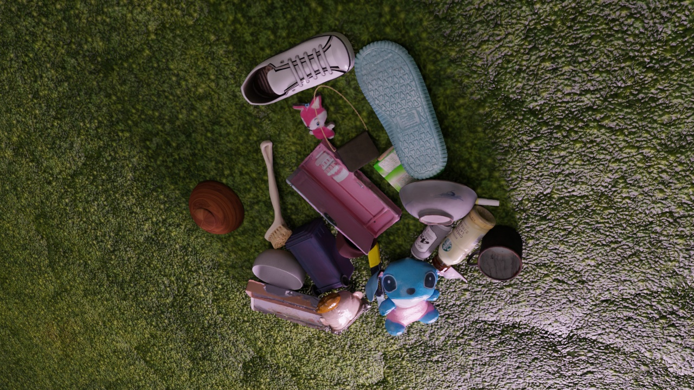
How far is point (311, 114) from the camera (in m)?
0.991
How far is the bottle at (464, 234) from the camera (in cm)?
103.0
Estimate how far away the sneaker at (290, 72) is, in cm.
95.1
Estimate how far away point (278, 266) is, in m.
1.198
